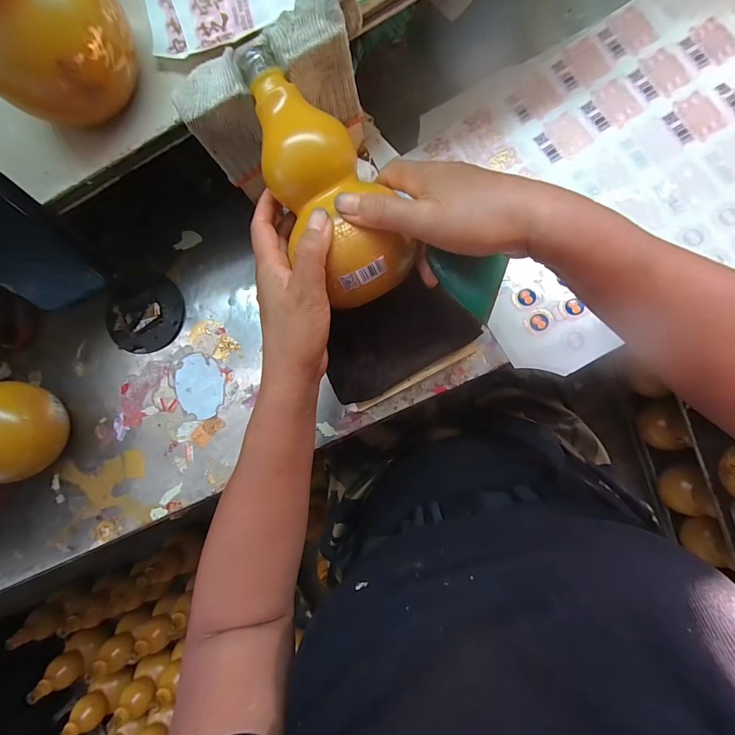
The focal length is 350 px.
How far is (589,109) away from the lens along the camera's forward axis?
13.65 inches

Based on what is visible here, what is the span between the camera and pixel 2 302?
0.417 m

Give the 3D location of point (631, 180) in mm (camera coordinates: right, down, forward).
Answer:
(250, -178, 335)

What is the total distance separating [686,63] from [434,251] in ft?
1.140

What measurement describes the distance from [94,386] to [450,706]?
0.443 m

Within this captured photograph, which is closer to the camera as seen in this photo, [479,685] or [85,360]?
[479,685]

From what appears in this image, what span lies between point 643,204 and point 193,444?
505 mm

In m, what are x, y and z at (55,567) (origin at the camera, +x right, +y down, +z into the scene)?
(-0.348, 0.223, 0.393)

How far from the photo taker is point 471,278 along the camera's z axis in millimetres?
237

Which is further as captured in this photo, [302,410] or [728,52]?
[728,52]

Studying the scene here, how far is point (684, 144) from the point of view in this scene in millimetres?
330

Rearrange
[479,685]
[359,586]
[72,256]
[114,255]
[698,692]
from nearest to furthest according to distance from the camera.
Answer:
[698,692], [479,685], [359,586], [72,256], [114,255]

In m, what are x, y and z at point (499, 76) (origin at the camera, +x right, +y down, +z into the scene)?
(0.139, -0.306, 0.371)

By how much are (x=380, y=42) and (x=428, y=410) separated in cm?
43.1

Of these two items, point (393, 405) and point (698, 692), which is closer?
point (698, 692)

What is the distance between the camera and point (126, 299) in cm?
38.9

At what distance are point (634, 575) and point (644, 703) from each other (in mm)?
53

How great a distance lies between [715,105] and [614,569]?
424 mm

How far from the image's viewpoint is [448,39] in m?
0.390

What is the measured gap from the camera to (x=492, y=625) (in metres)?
0.179

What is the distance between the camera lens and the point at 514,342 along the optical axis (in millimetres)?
340

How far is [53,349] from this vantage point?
0.413 m

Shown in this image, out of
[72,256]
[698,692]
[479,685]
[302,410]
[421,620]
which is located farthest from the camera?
[72,256]
